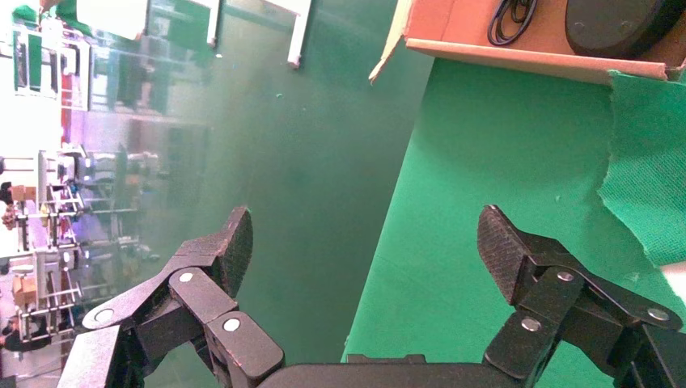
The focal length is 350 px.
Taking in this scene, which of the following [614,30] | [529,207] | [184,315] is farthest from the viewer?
[529,207]

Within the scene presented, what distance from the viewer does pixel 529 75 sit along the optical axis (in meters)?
0.279

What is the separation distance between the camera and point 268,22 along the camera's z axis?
1.784m

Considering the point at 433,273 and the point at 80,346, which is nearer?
the point at 80,346

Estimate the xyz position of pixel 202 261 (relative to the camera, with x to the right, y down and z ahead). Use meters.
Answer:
(-0.046, 0.020, 0.114)

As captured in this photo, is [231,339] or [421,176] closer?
[231,339]

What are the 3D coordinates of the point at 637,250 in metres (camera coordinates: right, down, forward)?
(0.202, 0.036, 0.240)

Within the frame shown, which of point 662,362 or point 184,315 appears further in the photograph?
point 184,315

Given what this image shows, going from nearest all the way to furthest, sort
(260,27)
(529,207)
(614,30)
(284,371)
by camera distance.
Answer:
1. (284,371)
2. (614,30)
3. (529,207)
4. (260,27)

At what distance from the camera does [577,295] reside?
0.312 feet

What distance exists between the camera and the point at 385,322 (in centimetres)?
40.2

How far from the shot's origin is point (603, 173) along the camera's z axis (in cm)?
25.1

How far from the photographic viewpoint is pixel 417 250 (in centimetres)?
36.5

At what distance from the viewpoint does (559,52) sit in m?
0.260

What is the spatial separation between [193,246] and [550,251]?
12.3cm

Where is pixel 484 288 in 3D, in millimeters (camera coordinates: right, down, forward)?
(127, 82, 317)

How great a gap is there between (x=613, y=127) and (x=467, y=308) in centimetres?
19.0

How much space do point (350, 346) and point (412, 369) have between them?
0.402 m

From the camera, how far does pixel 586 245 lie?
0.854ft

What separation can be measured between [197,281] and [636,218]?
275mm

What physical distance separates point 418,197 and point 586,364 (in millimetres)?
191

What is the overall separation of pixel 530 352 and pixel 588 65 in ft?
0.664

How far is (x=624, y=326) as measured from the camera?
0.303ft
